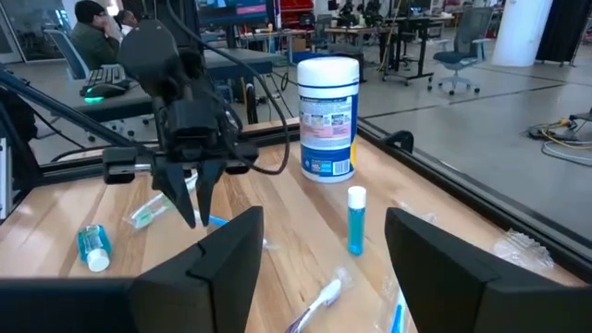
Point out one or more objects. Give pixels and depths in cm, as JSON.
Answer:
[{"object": "blue label", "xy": [327, 117], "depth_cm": 50.7}]

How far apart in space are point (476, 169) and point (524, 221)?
7.431ft

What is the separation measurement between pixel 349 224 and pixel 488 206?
231 millimetres

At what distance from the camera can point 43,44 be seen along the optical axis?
437.0 cm

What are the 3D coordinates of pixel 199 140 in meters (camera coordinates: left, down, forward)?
(0.116, -0.033, 0.362)

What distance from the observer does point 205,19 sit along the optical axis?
3.736 ft

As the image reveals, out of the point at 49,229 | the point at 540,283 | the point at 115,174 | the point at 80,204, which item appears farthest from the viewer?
the point at 80,204

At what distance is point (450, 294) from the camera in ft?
0.222

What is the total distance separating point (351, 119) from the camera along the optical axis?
0.524m

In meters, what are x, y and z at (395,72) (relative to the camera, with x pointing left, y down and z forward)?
(-1.697, -1.618, 5.118)

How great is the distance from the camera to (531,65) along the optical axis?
5.373 m

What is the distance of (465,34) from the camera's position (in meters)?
4.090

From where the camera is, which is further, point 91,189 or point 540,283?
point 91,189

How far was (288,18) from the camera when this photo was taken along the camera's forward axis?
5214 mm

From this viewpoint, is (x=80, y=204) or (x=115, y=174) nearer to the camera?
(x=115, y=174)

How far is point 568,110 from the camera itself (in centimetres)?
347.8

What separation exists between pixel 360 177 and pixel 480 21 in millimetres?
4534

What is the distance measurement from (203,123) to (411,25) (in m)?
5.156
